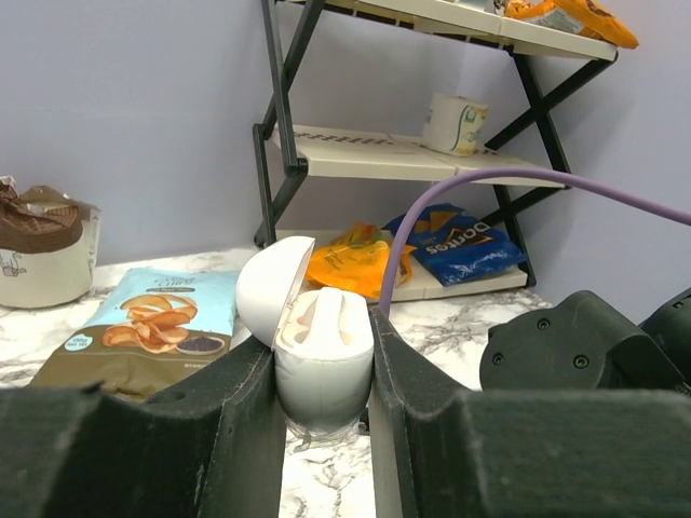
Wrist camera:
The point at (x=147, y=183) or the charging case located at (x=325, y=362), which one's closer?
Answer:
The charging case located at (x=325, y=362)
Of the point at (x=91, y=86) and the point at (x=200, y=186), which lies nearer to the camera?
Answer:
The point at (x=91, y=86)
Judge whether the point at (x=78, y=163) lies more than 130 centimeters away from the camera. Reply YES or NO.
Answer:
NO
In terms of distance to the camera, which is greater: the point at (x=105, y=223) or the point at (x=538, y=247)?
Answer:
The point at (x=538, y=247)
